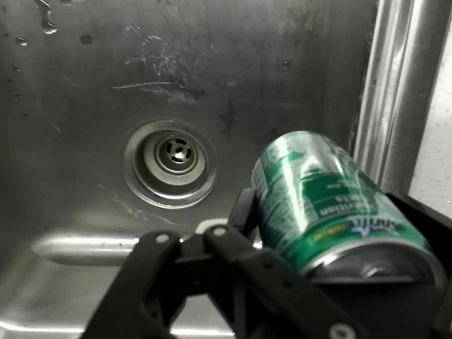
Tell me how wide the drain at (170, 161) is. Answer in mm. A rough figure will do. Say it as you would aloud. One hundred fourteen millimetres
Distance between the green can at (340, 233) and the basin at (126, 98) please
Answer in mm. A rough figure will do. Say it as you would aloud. Three hundred thirty-nine millimetres
